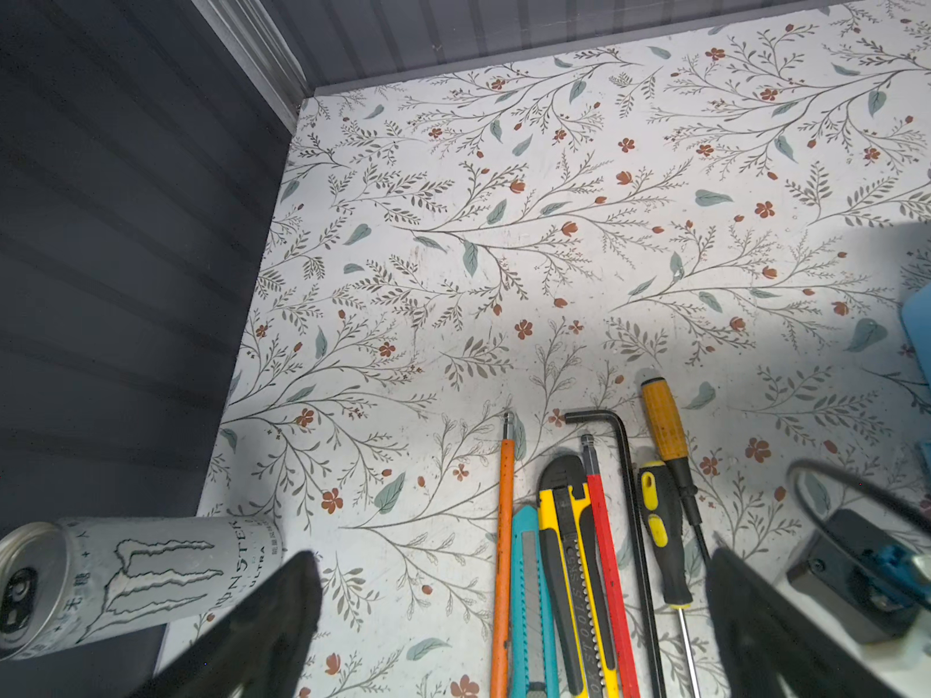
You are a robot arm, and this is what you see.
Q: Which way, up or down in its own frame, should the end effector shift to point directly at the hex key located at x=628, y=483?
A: To aim directly at the hex key located at x=628, y=483, the end effector must shift, in its own frame, down.
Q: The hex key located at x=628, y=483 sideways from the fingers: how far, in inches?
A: Estimate: 3 in to the right.
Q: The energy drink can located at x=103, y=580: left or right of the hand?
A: Easy: left.
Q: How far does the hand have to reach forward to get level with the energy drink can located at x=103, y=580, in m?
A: Roughly 0.06 m ahead of the tips.
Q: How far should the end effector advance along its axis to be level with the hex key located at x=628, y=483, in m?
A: About 0.15 m.
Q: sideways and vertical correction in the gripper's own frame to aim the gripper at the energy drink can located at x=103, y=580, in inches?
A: It's 8 in to the left and 4 in down in the gripper's frame.
